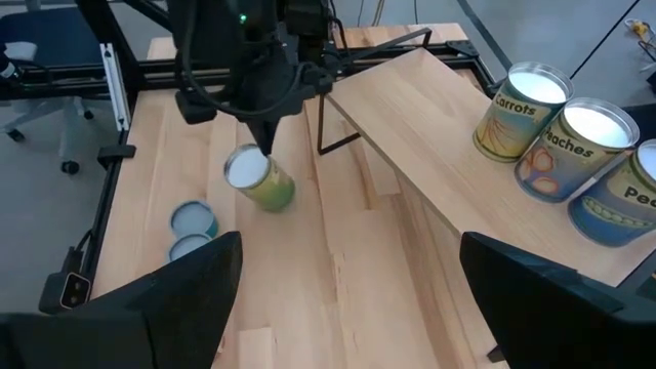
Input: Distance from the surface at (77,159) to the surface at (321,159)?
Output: about 62 inches
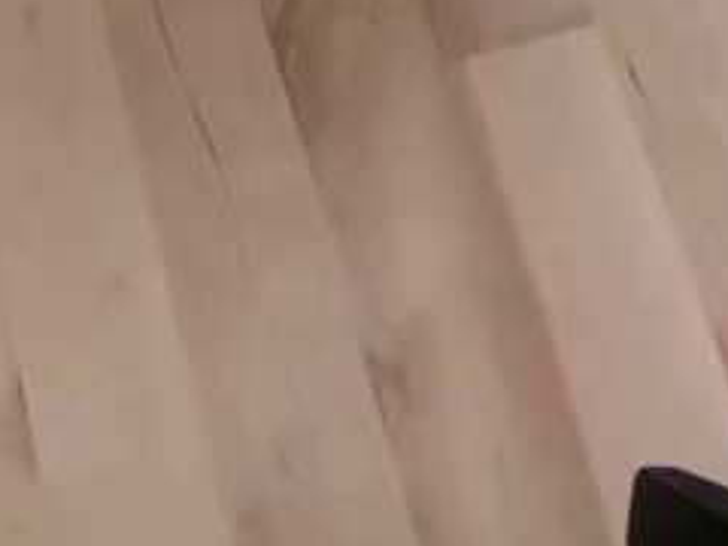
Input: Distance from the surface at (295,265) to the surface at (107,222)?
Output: about 2 inches
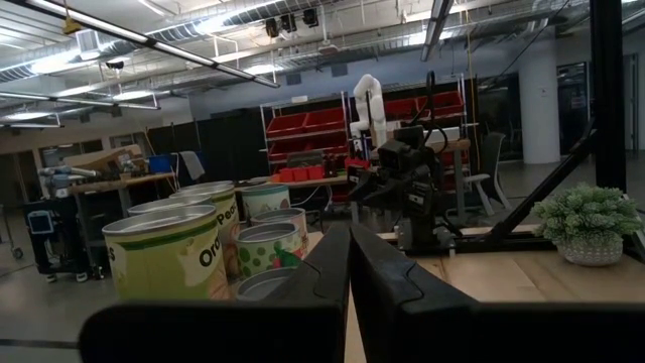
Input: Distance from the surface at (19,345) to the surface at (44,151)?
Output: about 152 inches
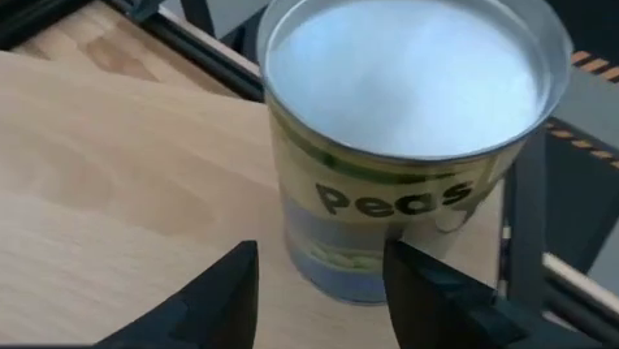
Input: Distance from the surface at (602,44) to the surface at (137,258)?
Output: about 79 inches
